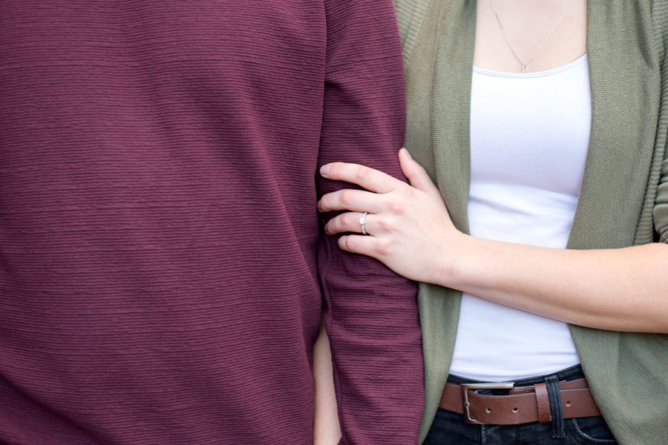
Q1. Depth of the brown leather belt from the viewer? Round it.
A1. Maybe 1.07 m.

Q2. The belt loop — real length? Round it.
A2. I make the belt loop about 0.06 m.

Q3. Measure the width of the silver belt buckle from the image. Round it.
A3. 0.04 m

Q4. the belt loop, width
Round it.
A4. That'd be about 0.01 m.

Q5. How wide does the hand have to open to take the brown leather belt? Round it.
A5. Around 0.04 m across.

